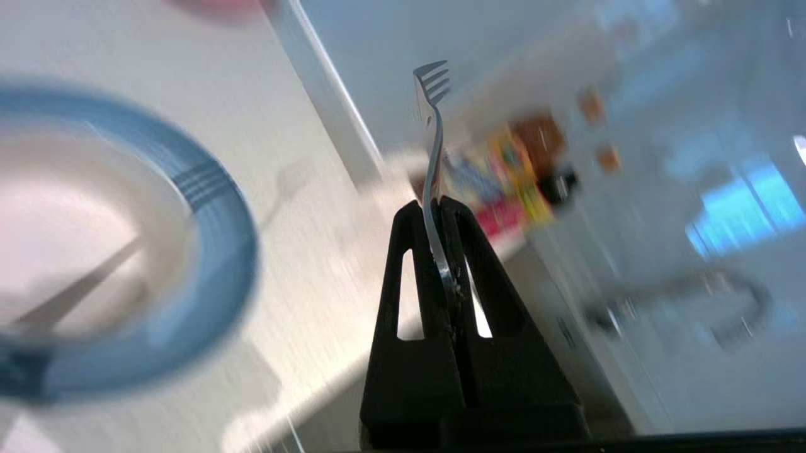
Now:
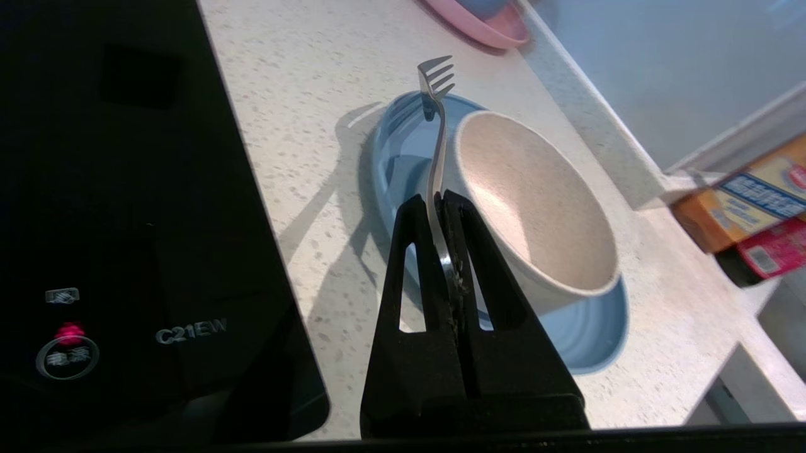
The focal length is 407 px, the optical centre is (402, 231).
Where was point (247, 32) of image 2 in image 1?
out of view
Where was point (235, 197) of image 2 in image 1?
out of view
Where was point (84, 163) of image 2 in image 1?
out of view
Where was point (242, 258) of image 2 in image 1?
out of view
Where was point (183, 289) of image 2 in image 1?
out of view
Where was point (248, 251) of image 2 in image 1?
out of view
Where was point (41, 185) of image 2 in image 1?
out of view
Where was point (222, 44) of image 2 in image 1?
out of view
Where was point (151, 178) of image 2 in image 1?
out of view
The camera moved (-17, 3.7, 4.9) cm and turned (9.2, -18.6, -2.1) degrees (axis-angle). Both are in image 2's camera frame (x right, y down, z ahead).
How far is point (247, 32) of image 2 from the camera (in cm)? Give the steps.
Match in image 1: out of view, so can't triangulate
Depth ≈ 24.6 cm
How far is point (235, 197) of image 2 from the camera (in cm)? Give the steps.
Match in image 1: out of view, so can't triangulate
Depth ≈ 16.6 cm
